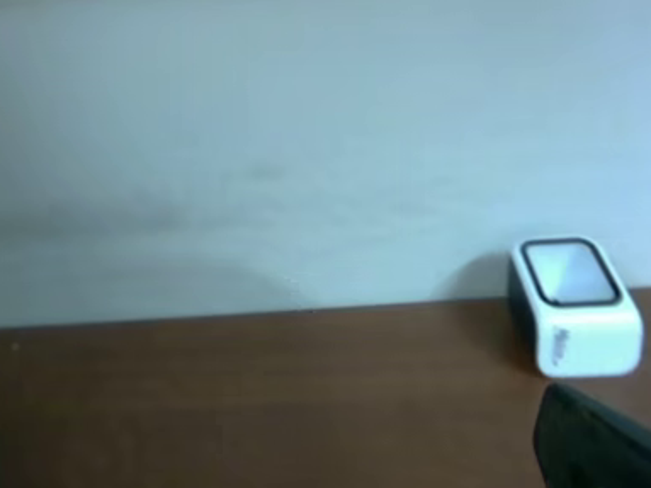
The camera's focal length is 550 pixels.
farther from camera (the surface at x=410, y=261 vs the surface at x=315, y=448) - the surface at x=410, y=261
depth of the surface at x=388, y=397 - 52.4 centimetres
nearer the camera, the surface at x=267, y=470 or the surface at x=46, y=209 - the surface at x=267, y=470
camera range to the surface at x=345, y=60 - 53.4 centimetres
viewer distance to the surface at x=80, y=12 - 49.9 centimetres
